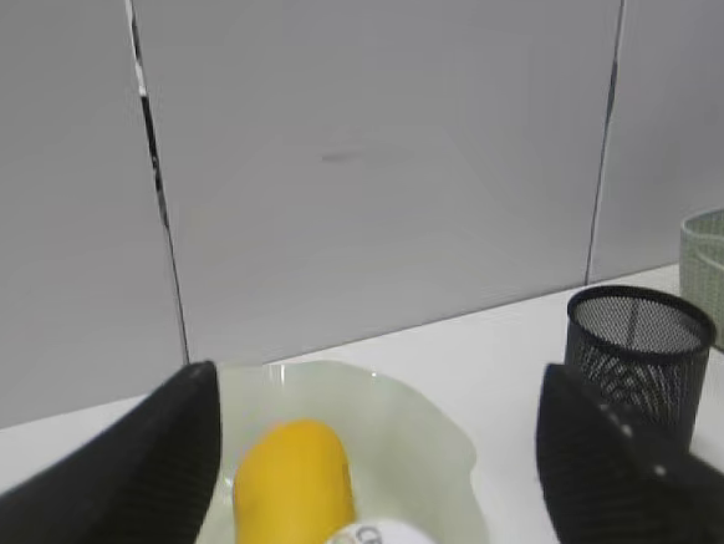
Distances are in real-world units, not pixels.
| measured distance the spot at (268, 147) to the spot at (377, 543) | 33.8 cm |
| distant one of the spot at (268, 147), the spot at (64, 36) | the spot at (268, 147) |
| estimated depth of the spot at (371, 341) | 53.4 cm |
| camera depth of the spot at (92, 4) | 36.0 cm |
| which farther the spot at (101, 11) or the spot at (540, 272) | the spot at (540, 272) |
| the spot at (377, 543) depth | 14.3 cm |
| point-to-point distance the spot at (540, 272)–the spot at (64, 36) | 44.4 cm |
